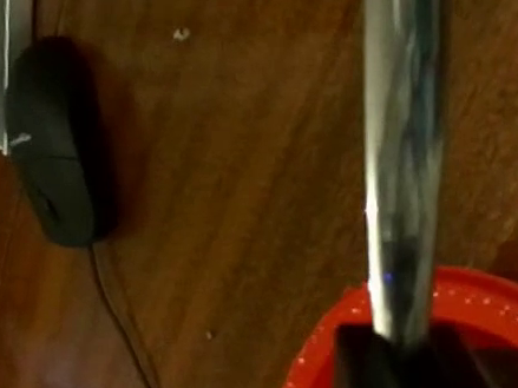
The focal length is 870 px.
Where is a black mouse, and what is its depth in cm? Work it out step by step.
Pixel: (59, 156)
Endpoints: (38, 40), (74, 247)
Size in the image = sqrt((74 - 38)^2 + (247 - 40)^2) = 210 px
Real size: about 10.4 cm
Depth = focal length * real size / size in the image = 870 * 10.4 / 210 = 43.1 cm
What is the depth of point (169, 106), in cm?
38.7
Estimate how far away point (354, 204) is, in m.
0.320
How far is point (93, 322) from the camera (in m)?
0.474
